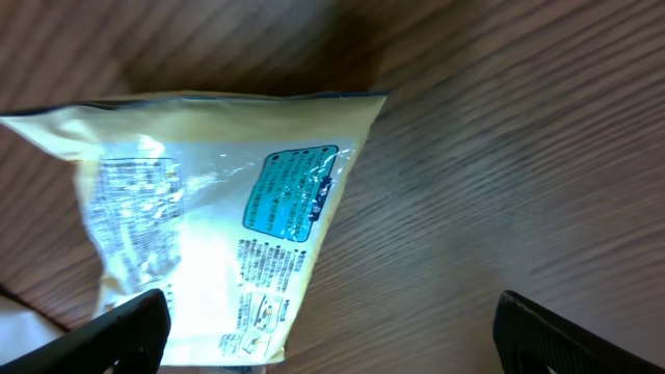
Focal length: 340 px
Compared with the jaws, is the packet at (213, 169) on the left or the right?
left
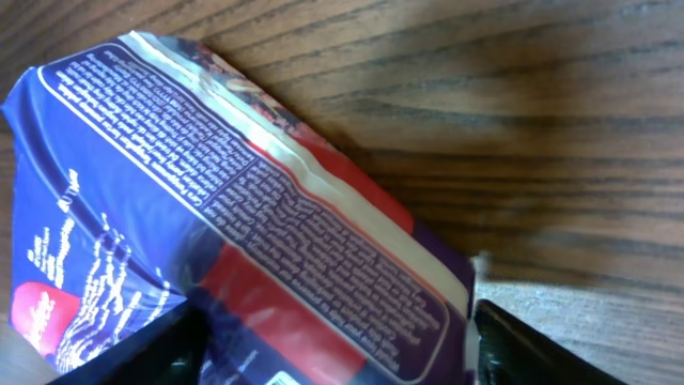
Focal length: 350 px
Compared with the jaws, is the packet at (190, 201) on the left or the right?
left
